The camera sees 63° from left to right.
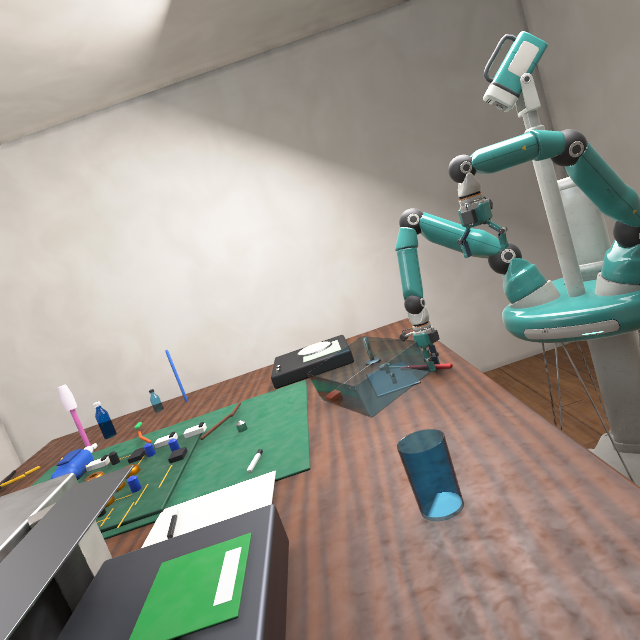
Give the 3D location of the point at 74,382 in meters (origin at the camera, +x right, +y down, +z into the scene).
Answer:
(-1.734, 0.441, 3.651)

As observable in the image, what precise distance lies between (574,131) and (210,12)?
2054 millimetres

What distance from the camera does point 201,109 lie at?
11.169 feet

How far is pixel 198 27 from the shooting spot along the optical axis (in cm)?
272.5

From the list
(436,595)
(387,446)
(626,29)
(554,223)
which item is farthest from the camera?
(626,29)

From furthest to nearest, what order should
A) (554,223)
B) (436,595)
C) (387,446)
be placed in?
1. (554,223)
2. (387,446)
3. (436,595)

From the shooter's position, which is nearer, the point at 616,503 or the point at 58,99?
the point at 616,503

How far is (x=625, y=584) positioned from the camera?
0.72m

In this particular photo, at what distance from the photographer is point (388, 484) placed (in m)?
1.19

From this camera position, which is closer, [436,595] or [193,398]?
[436,595]

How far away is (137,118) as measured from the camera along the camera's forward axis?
11.147ft

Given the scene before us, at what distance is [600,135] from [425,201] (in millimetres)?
1092

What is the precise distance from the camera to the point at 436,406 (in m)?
1.54

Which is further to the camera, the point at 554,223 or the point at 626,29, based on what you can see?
the point at 626,29

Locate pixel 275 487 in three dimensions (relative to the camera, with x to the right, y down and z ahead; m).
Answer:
(-0.118, 0.445, 1.375)

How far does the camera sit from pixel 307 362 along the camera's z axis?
2.33m

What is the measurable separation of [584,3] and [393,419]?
266.2 centimetres

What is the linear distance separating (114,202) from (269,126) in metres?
1.16

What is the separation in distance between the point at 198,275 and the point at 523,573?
3.08 metres

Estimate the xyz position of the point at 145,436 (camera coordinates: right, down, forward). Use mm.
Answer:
(-765, 510, 2265)

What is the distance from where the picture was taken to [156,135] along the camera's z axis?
11.216ft

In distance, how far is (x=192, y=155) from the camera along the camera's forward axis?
3447mm

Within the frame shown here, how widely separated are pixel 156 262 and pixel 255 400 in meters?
1.73
